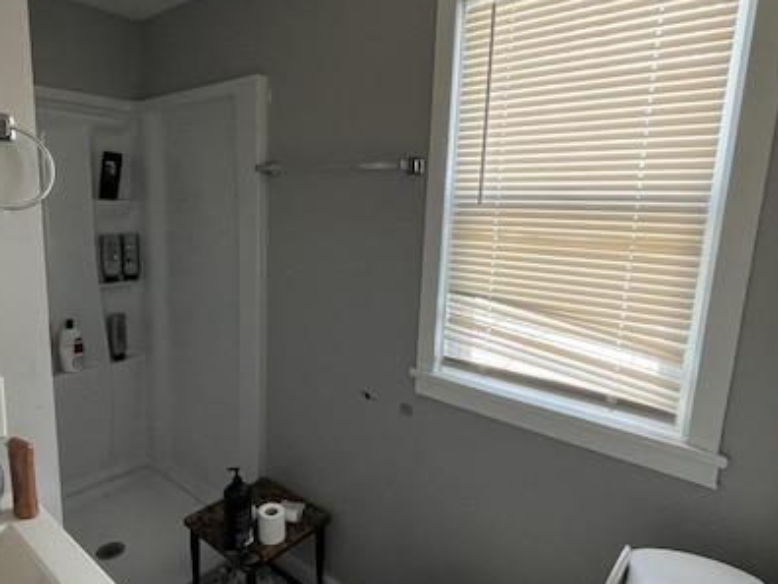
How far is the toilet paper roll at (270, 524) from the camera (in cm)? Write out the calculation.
Opposite edges: (272, 502), (272, 546)
Actual size ≈ 14.9 cm
Size in pixels = 546 − 502 = 44 px
Focal length ≈ 510 px
Depth = focal length × actual size / size in pixels = 510 × 14.9 / 44 = 172.7 cm
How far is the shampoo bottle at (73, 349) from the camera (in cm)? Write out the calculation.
Opposite edges: (71, 318), (71, 372)
Actual size ≈ 25.3 cm
Size in pixels = 372 − 318 = 54 px
Depth = focal length × actual size / size in pixels = 510 × 25.3 / 54 = 238.9 cm
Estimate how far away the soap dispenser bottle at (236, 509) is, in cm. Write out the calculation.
Opposite edges: (235, 467), (240, 550)
Actual size ≈ 28.1 cm
Size in pixels = √((240 − 235)² + (550 − 467)²) = 83 px
Depth = focal length × actual size / size in pixels = 510 × 28.1 / 83 = 172.7 cm
